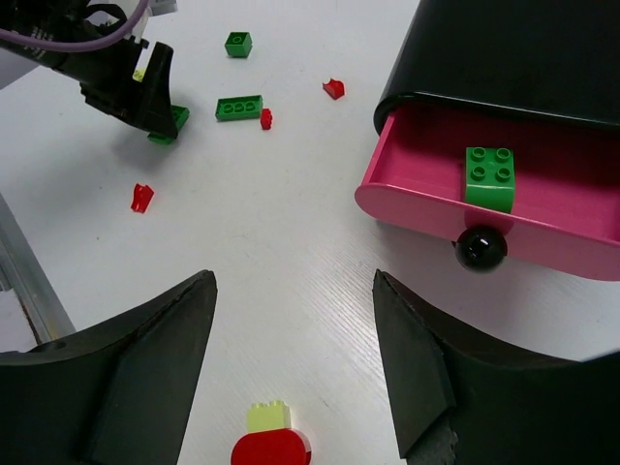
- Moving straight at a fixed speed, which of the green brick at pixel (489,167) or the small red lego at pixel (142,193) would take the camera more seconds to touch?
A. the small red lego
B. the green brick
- A
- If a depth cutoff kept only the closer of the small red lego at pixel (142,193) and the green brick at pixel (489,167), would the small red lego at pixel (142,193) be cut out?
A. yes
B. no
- A
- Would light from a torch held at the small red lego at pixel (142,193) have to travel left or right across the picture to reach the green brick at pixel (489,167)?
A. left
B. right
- B
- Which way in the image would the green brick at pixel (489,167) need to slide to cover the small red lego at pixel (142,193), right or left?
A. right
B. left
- B
